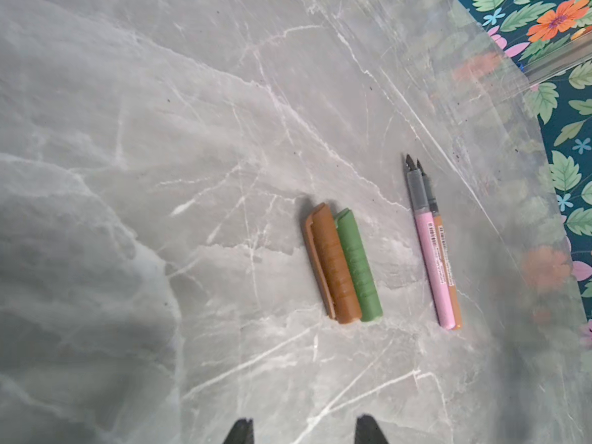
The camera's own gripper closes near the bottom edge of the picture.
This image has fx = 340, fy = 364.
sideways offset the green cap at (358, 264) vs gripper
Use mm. 29 mm right.
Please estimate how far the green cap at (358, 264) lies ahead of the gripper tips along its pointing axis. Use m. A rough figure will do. 0.10 m.
